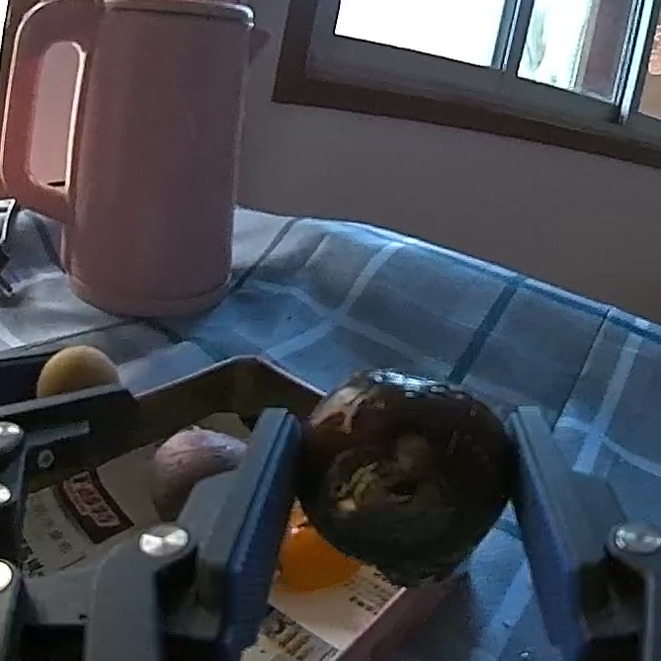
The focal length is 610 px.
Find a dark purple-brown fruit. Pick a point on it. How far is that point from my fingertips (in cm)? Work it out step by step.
Where the fingertips would meet: at (401, 436), depth ≈ 12.9 cm
Dark purple-brown fruit: at (411, 489), depth ≈ 9.9 cm
Forward = object depth − fingertip depth = 9.9 − 12.9 = -3.0 cm
Right of the fingertips ≈ 0.1 cm
Down from the fingertips ≈ 0.1 cm
Total distance = √(forward² + right² + down²) = √((-3.0)² + 0.1² + 0.1²) = 3.0 cm
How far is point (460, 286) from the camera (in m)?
0.461
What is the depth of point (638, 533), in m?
0.075
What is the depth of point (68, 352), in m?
0.156
